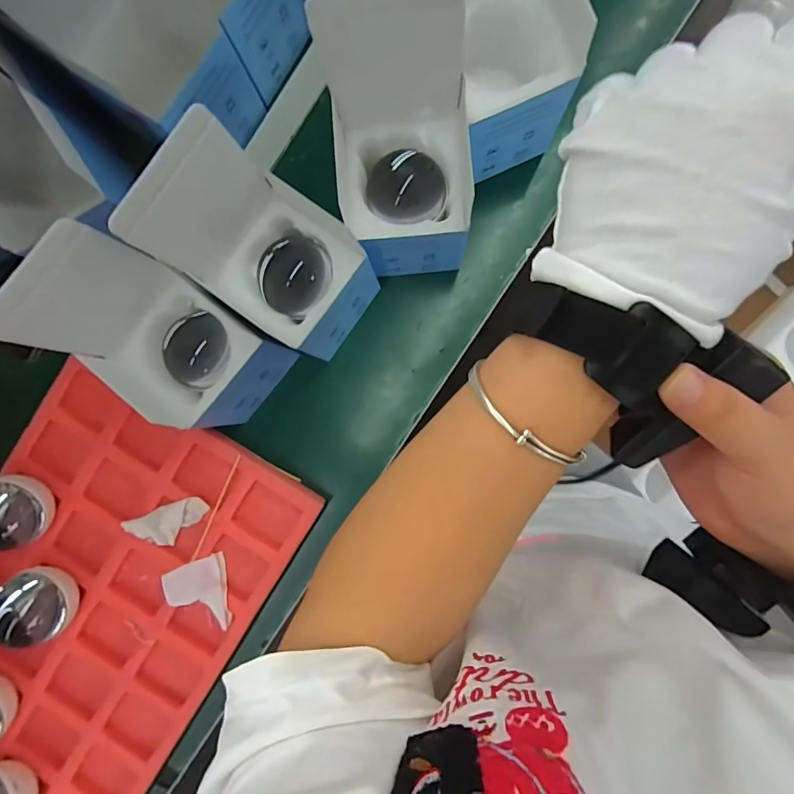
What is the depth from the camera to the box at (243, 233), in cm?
39.5
